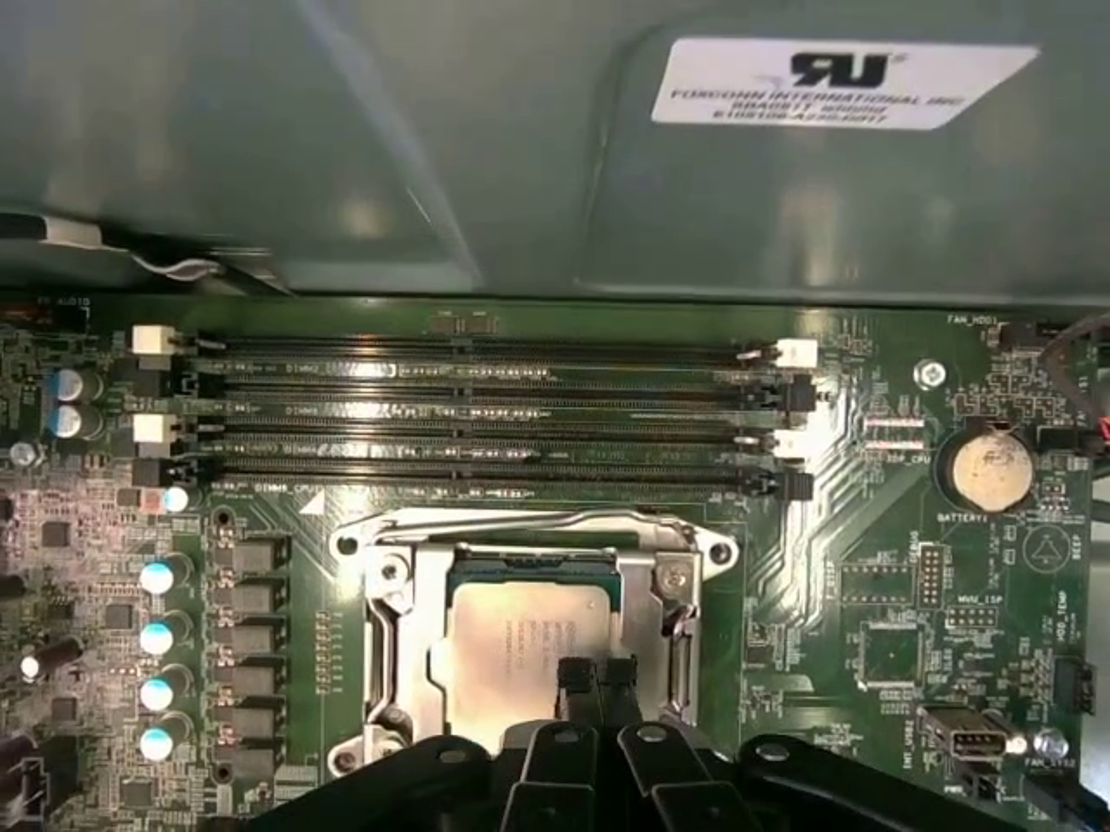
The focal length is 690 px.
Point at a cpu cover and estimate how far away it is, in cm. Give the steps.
Pixel: (403, 623)
Edges: (366, 642), (701, 642)
Size in pixels = 701 - 366 = 335 px
True size ≈ 8.3 cm
Distance = focal length · true size / size in pixels = 690 · 8.3 / 335 = 17.1 cm
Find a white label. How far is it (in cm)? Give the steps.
Pixel: (843, 78)
Edges: (664, 79), (990, 88)
Size in pixels = √((990 - 664)² + (88 - 79)²) = 326 px
True size ≈ 3.0 cm
Distance = focal length · true size / size in pixels = 690 · 3.0 / 326 = 6.3 cm
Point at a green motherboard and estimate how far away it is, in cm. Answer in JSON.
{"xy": [869, 571], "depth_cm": 17.5}
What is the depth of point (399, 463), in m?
0.172
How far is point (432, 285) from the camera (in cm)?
17.0
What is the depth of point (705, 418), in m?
0.171
